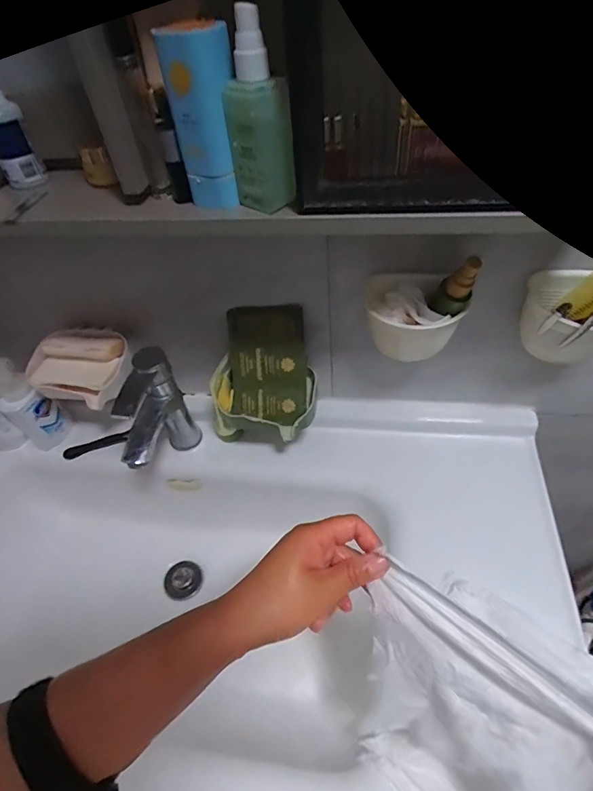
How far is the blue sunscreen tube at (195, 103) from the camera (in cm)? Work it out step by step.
Endpoints: (187, 21), (225, 209)
Real span ≈ 14.5 cm
Apparent span = √((225 − 187)² + (209 − 21)²) = 192 px
Focal length ≈ 450 px
Distance from the camera = focal length × real span ÷ apparent span = 450 × 14.5 ÷ 192 = 34.0 cm
